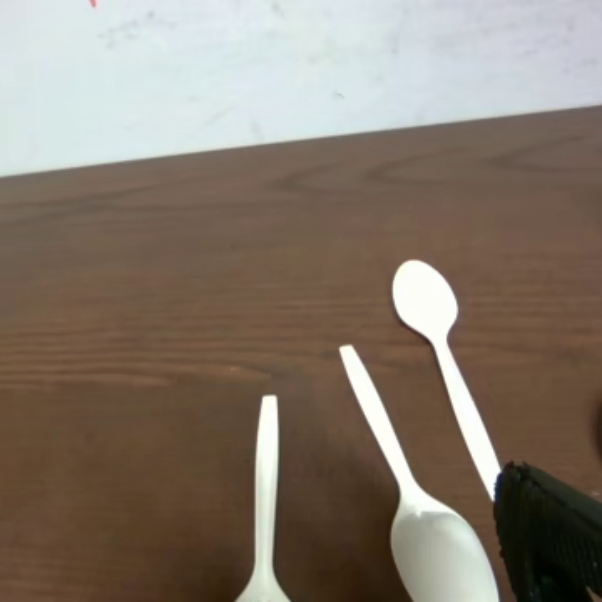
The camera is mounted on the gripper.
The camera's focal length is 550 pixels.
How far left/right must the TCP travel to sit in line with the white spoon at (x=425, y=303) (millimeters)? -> Right by 122 millimeters.
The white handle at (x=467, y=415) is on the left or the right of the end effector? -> Right.
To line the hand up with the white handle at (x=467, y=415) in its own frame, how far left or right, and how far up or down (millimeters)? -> Right by 122 millimeters, then down by 106 millimeters.
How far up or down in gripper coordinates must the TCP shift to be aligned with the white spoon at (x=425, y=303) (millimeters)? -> Down by 82 millimeters.
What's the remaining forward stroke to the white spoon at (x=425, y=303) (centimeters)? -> Around 24.1 centimeters.
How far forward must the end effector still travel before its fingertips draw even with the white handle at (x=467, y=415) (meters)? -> Around 0.158 meters.
